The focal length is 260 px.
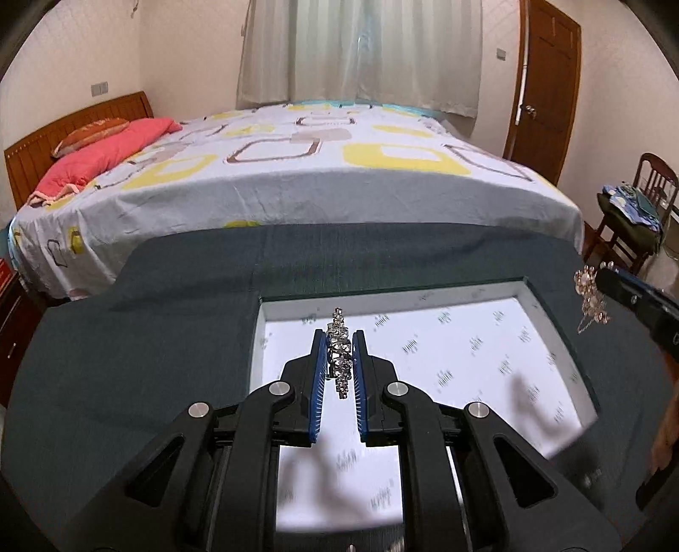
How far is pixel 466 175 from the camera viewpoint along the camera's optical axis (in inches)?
17.42

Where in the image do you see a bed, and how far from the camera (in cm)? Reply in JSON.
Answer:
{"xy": [318, 170], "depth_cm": 44.0}

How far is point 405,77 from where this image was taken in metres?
1.325

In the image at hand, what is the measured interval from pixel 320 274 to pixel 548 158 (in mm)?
2611

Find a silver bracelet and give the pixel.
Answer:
(340, 361)

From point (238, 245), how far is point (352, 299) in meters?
0.234

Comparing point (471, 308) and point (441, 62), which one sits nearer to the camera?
point (471, 308)

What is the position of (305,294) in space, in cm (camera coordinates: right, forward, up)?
(-3.5, 26.2, -2.0)

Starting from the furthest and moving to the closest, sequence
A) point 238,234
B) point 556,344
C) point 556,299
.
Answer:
point 238,234 → point 556,299 → point 556,344

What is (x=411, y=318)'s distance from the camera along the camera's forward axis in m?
0.279

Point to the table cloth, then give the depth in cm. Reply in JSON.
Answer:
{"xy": [127, 361], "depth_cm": 21.6}

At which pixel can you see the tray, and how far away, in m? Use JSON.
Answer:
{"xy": [552, 314], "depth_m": 0.234}

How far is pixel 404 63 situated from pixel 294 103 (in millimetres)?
782

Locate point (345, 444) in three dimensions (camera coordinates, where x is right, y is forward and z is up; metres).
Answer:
(0.004, 0.179, -0.137)

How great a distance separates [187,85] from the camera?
130.5 centimetres

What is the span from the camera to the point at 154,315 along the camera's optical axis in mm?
271

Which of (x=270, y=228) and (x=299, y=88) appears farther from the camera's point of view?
(x=299, y=88)

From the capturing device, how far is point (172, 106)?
1.388 m

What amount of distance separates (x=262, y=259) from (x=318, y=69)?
158.9 centimetres

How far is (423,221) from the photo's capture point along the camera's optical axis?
1.545ft

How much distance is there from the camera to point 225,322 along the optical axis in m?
0.274
